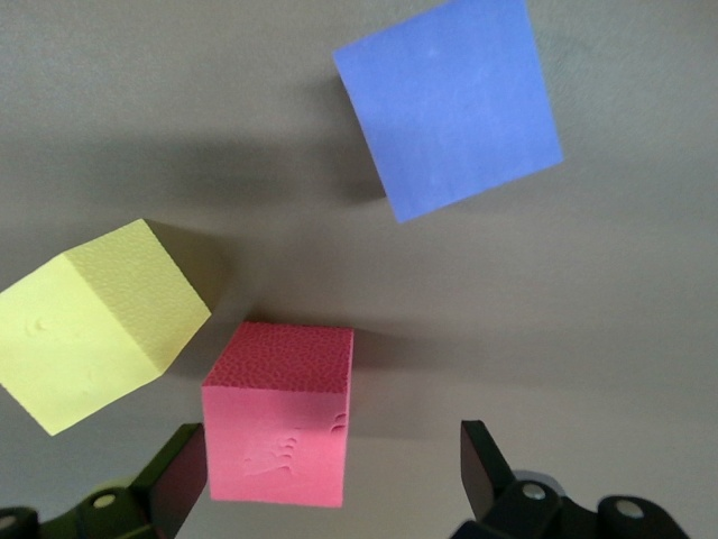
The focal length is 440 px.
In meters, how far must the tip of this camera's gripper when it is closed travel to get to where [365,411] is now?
0.09

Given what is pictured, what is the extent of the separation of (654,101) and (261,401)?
0.22m

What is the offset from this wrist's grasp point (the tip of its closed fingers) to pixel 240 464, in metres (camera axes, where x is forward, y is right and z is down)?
(0.027, -0.043, 0.026)

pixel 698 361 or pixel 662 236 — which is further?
pixel 698 361

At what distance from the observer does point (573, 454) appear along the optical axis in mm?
256

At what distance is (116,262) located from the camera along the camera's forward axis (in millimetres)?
185

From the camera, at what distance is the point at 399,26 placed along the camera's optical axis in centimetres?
13.4

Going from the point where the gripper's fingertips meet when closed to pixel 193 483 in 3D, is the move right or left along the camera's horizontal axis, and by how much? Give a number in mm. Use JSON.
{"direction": "left", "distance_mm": 43}

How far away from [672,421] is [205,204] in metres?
0.28

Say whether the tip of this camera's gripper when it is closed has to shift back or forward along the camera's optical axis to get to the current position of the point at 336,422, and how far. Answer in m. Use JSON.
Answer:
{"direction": "forward", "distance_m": 0.019}

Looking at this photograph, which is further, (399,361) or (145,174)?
(399,361)

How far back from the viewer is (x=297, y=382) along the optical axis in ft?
0.61

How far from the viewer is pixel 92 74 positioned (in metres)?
0.19

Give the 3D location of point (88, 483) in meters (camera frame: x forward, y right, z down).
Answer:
(0.268, -0.170, 0.132)

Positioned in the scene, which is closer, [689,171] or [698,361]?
[689,171]

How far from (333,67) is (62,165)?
0.14 m

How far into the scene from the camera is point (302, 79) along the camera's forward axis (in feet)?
0.63

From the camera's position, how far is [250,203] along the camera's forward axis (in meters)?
0.21

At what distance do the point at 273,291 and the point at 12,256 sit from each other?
135 millimetres

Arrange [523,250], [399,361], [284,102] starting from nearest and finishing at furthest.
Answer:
[284,102] → [523,250] → [399,361]

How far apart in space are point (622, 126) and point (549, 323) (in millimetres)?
101

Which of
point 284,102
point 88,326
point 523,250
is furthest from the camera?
point 523,250

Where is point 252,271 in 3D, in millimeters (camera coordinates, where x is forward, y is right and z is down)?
(222, -55, 0)

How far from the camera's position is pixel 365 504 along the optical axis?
0.889ft

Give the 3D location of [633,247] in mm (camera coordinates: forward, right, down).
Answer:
(215, 135, -12)

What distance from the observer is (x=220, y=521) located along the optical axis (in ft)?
0.91

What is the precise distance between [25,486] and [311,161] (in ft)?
0.89
